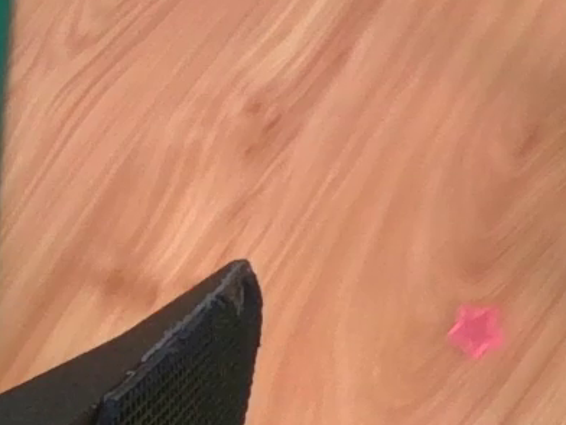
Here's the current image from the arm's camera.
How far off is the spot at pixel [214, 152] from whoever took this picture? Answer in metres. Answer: 0.409
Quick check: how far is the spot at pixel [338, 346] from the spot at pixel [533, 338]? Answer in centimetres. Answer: 7.7
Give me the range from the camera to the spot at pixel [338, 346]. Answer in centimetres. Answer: 37.4
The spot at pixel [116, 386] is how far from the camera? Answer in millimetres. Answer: 101
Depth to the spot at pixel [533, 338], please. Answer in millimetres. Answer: 346
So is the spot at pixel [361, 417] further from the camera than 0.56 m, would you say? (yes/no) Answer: no
